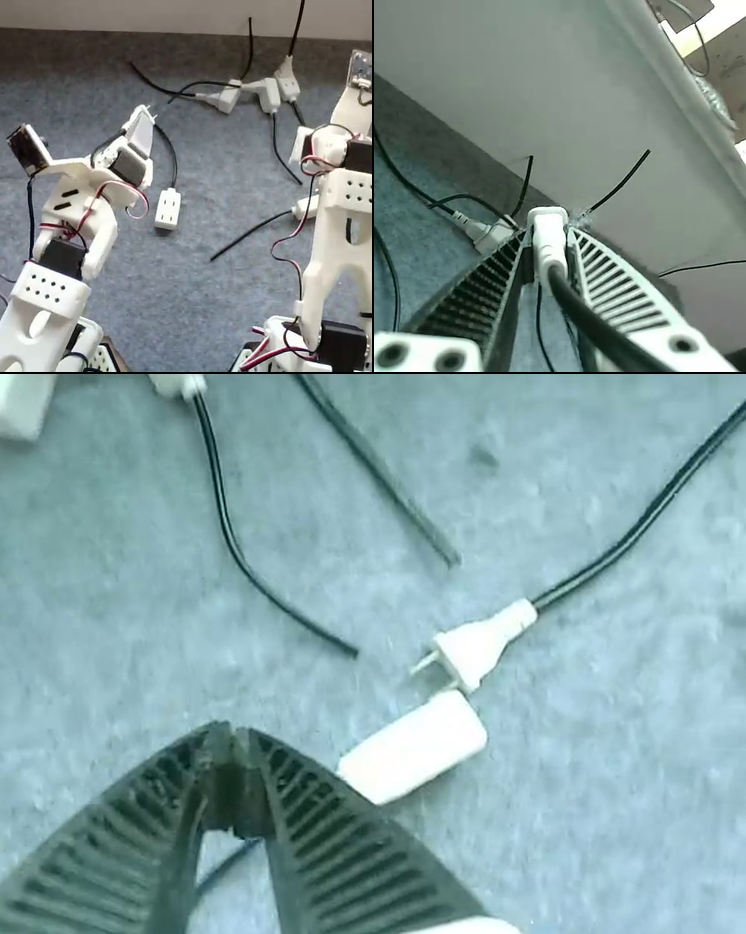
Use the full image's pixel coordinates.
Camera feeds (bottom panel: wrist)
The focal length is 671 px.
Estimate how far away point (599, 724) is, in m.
0.245
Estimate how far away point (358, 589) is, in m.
0.258
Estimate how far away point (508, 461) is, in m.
0.263
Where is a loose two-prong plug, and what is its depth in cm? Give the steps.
Location: (476, 646)
Endpoints: (459, 627), (497, 661)
Size in the image = sqrt((497 - 459)^2 + (661 - 627)^2) = 51 px
Real size: about 1.9 cm
Depth = focal length * real size / size in the image = 671 * 1.9 / 51 = 25.0 cm
